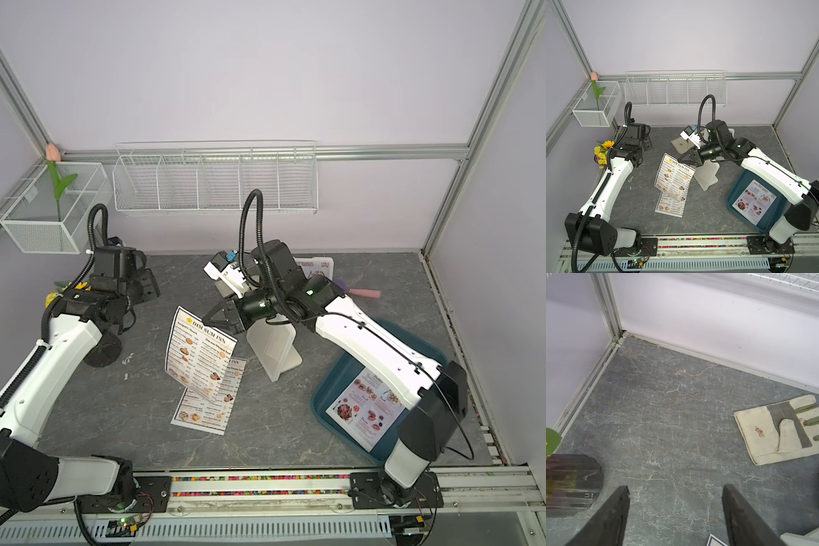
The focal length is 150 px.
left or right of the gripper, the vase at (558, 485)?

left

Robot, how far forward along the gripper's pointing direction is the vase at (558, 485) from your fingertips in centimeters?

10.4

